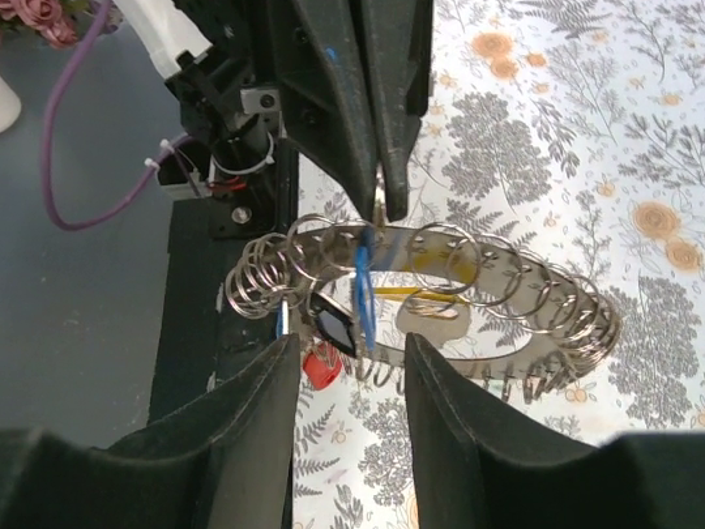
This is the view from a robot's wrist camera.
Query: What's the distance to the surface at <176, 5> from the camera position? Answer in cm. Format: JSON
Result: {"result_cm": 32.7}
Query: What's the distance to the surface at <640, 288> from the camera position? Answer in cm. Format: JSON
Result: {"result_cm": 43.8}
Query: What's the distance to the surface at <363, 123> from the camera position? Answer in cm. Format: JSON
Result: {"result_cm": 15.2}
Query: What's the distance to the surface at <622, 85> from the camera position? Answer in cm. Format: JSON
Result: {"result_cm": 55.3}
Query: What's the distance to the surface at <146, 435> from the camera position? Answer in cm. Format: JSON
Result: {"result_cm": 7.5}
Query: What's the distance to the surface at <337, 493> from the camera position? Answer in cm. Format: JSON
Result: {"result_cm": 38.6}
